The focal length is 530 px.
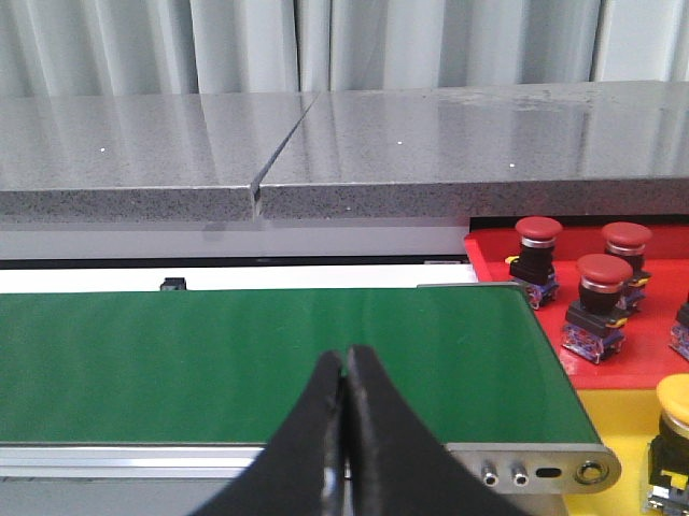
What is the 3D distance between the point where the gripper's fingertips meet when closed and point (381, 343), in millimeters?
213

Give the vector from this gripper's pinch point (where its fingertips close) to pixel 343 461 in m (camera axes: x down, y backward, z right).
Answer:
(0.002, 0.033, -0.003)

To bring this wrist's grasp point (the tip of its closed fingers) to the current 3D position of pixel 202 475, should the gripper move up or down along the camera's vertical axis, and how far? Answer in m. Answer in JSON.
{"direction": "down", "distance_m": 0.080}

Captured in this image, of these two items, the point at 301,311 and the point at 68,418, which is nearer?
the point at 68,418

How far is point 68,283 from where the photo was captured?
1.847 ft

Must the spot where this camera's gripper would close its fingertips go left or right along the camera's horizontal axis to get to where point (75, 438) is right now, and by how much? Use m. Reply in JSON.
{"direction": "left", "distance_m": 0.134}

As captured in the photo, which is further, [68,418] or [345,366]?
[68,418]

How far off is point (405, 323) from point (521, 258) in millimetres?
173

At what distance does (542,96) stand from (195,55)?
0.693 metres

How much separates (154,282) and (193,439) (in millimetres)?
325

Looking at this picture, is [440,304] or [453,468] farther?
[440,304]

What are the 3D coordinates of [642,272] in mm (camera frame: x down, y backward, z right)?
(22, -441, 248)

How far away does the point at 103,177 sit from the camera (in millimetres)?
571

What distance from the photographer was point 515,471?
0.812 feet

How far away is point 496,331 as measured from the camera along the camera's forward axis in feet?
1.093

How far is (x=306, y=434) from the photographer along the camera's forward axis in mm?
79

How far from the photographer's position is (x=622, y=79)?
41.34 inches

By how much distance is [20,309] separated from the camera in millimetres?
382

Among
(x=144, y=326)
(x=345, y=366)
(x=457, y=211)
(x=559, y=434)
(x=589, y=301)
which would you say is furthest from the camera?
(x=457, y=211)

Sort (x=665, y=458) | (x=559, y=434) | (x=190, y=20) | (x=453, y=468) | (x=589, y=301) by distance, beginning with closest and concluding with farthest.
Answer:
1. (x=453, y=468)
2. (x=559, y=434)
3. (x=665, y=458)
4. (x=589, y=301)
5. (x=190, y=20)

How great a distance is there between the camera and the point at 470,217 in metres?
0.546

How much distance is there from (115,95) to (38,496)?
1021 mm

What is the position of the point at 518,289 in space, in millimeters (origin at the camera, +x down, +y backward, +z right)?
(31, -376, 126)

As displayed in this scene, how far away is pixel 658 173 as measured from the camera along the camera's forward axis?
0.516 m

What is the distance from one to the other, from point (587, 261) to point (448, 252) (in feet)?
0.618

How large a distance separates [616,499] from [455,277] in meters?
0.264

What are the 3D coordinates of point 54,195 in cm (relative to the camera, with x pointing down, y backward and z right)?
(-5.2, -54.7, -29.3)
